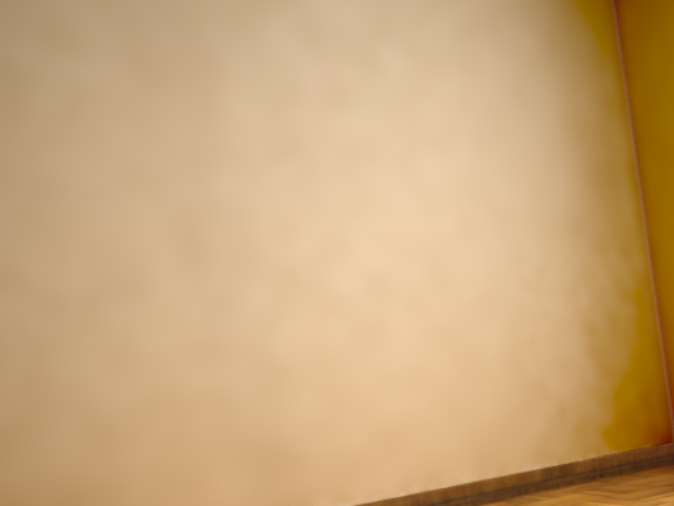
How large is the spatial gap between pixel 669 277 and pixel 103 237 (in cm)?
269

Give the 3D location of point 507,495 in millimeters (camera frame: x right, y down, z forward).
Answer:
(761, 1078, 4988)

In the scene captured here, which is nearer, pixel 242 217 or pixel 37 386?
pixel 37 386

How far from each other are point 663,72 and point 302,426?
242 centimetres

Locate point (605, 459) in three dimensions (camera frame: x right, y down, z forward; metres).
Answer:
(1.27, 0.97, 5.23)

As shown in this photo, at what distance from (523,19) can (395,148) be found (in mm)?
994

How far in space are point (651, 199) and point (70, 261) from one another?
280 cm

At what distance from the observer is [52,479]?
423 cm

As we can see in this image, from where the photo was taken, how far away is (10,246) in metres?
4.28

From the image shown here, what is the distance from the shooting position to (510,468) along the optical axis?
16.5 ft

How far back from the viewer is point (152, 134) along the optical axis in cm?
455

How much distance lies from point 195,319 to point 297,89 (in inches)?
42.5

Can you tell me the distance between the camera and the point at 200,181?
181 inches

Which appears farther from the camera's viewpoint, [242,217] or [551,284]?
[551,284]

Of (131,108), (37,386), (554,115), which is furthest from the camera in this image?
(554,115)

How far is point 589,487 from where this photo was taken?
497 cm

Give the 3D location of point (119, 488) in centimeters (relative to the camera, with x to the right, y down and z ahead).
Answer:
(-81, 88, 432)

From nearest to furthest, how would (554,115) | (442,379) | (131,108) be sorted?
(131,108)
(442,379)
(554,115)

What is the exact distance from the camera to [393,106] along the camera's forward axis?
16.4 ft

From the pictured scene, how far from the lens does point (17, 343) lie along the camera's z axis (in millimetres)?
4242

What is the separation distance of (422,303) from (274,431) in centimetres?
87

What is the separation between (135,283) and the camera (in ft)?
14.6

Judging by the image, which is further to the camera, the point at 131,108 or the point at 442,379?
the point at 442,379
